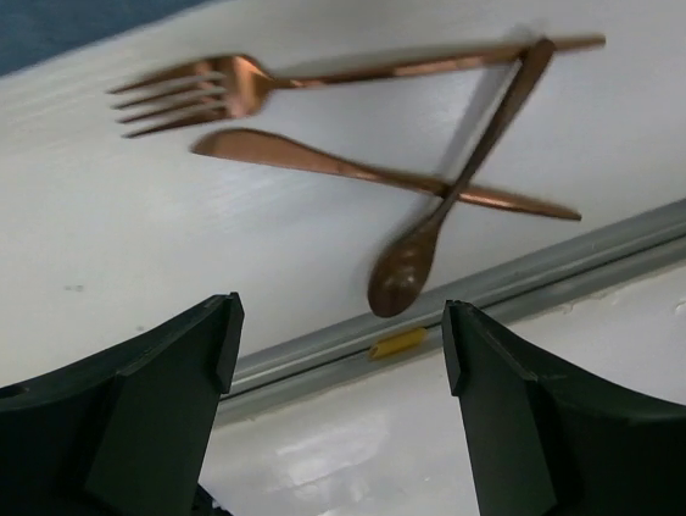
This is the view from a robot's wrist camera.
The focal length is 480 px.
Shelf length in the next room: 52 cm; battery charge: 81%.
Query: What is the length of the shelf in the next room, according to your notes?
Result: 52 cm
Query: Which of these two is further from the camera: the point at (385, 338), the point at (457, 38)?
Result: point at (385, 338)
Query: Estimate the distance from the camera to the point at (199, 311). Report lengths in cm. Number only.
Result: 13.1
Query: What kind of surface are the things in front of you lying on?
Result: A flat white surface
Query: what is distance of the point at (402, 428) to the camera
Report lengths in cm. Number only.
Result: 35.4
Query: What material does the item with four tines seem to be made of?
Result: Metal
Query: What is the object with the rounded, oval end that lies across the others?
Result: A spoon
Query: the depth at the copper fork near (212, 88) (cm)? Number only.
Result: 20.0
